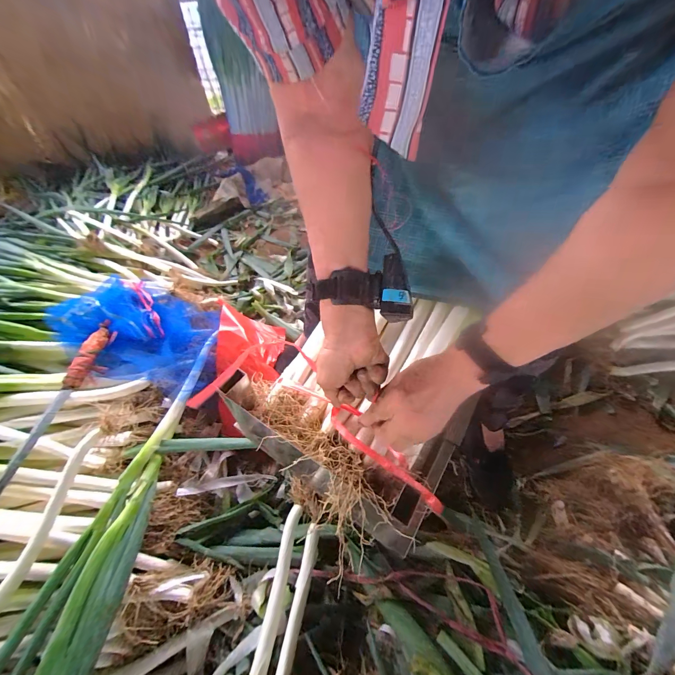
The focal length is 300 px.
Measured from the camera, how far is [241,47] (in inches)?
56.15

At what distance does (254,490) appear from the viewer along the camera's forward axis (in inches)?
26.67

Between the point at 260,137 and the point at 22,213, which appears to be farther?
the point at 260,137

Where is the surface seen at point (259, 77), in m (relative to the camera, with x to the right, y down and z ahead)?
(-0.385, -1.288, 1.498)

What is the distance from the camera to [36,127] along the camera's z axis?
1683 mm

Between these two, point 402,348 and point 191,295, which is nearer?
point 402,348

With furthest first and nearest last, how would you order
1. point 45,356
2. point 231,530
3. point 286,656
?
point 45,356 → point 231,530 → point 286,656

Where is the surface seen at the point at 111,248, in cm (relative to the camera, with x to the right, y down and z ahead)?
(-78.8, -31.1, 105.1)

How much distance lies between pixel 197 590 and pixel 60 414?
0.438 meters

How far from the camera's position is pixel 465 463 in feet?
2.250

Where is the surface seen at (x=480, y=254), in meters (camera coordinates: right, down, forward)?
(0.185, -0.107, 0.392)

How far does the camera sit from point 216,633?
1.661ft

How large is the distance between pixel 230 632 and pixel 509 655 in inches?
16.59

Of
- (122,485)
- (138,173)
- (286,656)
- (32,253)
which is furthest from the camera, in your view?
(138,173)

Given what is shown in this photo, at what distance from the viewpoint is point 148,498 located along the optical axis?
0.561m

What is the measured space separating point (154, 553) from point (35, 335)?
62.7 cm

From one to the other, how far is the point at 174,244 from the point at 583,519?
57.56 inches

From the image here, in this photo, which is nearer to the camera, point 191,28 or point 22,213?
point 22,213

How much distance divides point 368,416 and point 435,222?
26.6 cm

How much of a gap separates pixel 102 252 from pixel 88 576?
96.1 cm

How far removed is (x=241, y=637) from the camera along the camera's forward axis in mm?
493

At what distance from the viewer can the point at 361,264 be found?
31.7 centimetres

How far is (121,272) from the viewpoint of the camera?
103.1cm
